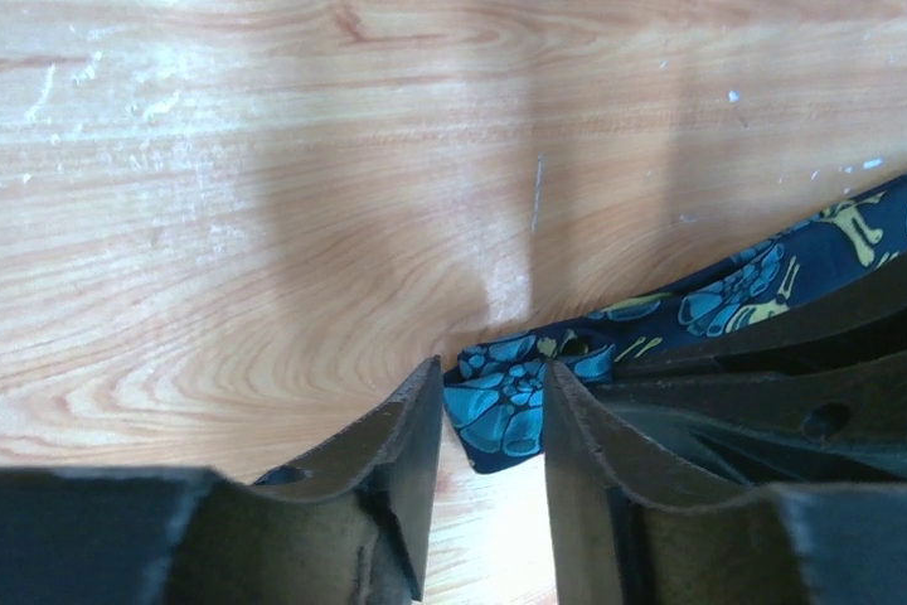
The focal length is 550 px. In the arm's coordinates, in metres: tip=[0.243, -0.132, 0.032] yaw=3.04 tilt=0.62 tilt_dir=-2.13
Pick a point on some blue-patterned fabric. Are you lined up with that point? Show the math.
Blue-patterned fabric: at (830, 248)
Going straight down, the gripper lands at: (468, 336)
Offset right in the image ≈ 0.128 m
Offset up in the image ≈ 0.024 m
Image right, in the arm's axes = (cos(yaw), sin(yaw)) = (cos(3.04), sin(3.04)) = (-0.995, 0.101)
Image up, in the arm's axes = (-sin(yaw), cos(yaw)) = (-0.101, -0.995)
Move = offset right × image right + offset up × image up = 0.128 × (-0.995, 0.101) + 0.024 × (-0.101, -0.995) = (-0.130, -0.011) m
Goal = tip + move = (0.243, -0.132) + (-0.130, -0.011) = (0.113, -0.143) m
Length of the move = √((-0.130)² + (-0.011)²) = 0.130 m
Lined up (within 0.02 m)? 0.130 ≥ 0.02, so no
